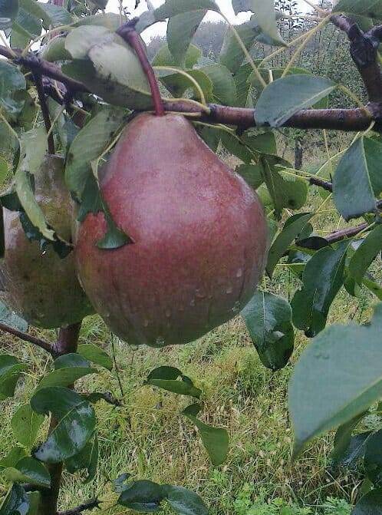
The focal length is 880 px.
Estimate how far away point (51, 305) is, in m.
0.469
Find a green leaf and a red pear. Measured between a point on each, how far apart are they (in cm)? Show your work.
Green leaf: pixel (27, 177), depth ≈ 40.7 cm
Red pear: pixel (172, 238), depth ≈ 38.1 cm
Gap in the image plane ≈ 7.3 cm
Depth gap = 40.7 − 38.1 = 2.6 cm
Total distance = √(gap in the image plane² + depth gap²) = √(7.3² + 2.6²) = 7.7 cm
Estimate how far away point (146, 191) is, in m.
0.388
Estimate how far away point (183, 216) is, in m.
0.383
